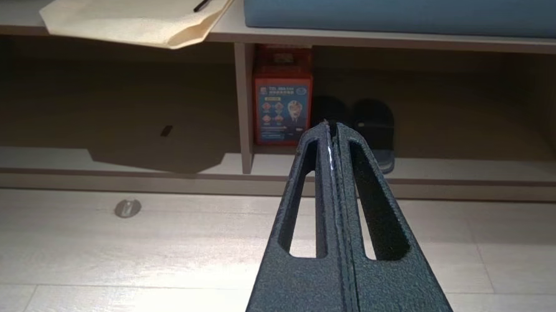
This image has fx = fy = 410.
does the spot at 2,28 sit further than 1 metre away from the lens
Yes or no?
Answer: No.
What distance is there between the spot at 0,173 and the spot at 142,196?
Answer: 0.329 metres.
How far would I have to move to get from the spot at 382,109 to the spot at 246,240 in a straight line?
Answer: 0.514 metres.
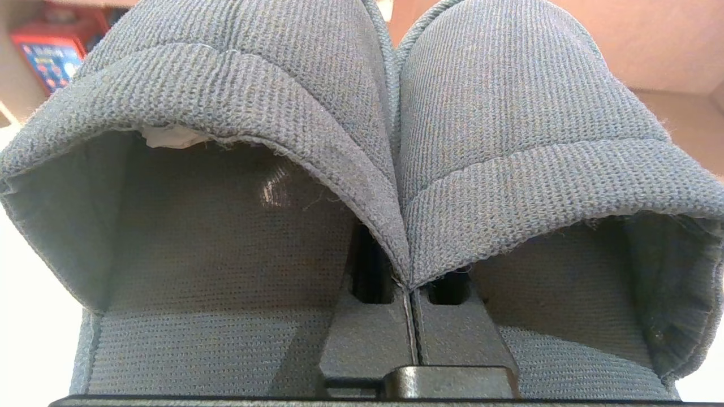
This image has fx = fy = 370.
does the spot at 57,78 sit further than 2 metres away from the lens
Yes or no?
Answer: No.
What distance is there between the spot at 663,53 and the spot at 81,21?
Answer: 1.621 metres.
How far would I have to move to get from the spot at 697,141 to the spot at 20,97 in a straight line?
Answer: 1.829 metres.
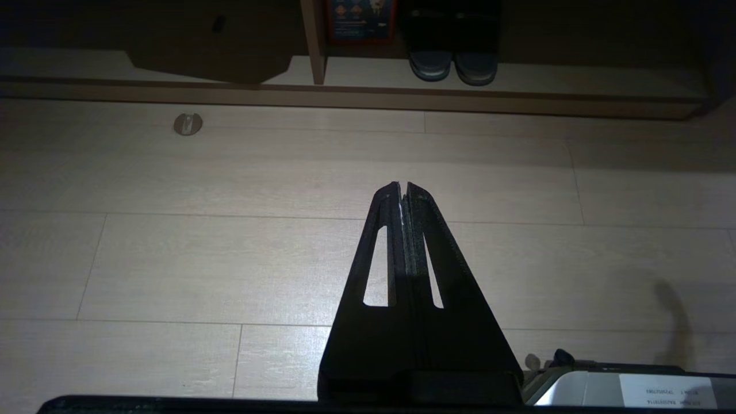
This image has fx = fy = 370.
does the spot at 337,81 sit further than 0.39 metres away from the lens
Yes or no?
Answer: Yes.
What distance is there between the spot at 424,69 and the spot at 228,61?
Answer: 0.392 metres.
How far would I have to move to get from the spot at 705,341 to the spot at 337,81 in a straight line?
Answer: 0.829 metres.
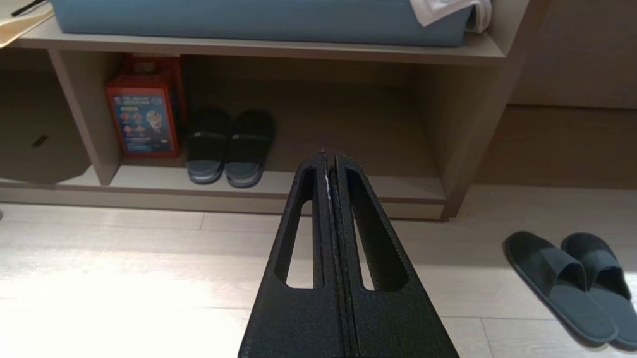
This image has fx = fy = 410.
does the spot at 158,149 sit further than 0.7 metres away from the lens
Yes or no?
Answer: Yes.
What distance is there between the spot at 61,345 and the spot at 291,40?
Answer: 0.694 metres.
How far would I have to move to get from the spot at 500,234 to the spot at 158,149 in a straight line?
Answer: 0.846 metres.
